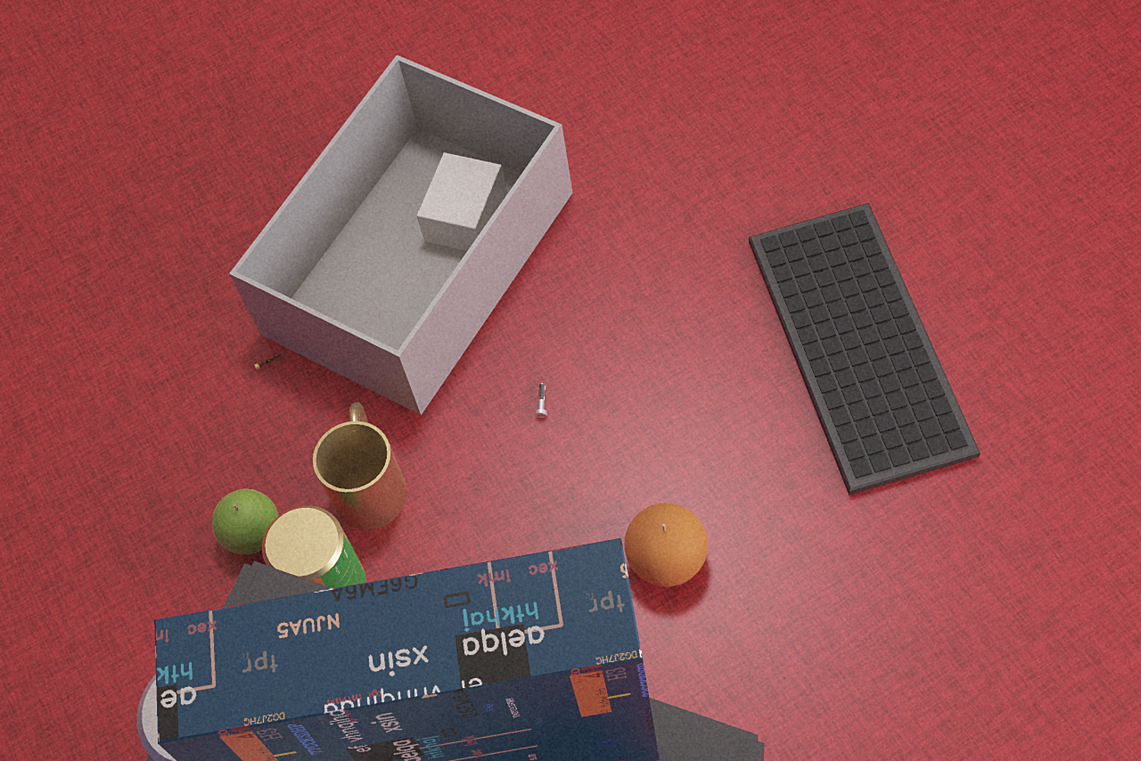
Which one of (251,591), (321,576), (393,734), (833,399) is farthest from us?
(833,399)

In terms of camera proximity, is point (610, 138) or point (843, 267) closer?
point (843, 267)

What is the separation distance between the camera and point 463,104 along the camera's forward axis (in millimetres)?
1733

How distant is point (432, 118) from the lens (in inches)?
70.58

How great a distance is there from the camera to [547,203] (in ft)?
5.661

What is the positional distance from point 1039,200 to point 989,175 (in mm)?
58

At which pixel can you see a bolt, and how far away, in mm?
[541,403], 1649 mm

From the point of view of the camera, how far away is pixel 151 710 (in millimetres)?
871

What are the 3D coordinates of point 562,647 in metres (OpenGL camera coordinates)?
(-0.003, -0.107, -0.670)

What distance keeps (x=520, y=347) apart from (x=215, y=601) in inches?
15.35

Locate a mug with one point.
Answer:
(357, 466)

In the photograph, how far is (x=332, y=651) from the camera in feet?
2.224

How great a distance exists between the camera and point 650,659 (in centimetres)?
152.2

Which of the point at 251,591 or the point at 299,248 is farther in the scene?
the point at 299,248

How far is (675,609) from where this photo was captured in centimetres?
154.3

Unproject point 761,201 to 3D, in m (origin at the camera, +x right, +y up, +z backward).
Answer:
(0.200, 0.187, -1.748)

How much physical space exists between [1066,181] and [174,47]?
3.299ft

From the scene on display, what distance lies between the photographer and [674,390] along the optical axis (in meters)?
1.651

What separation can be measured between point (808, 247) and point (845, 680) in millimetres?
451
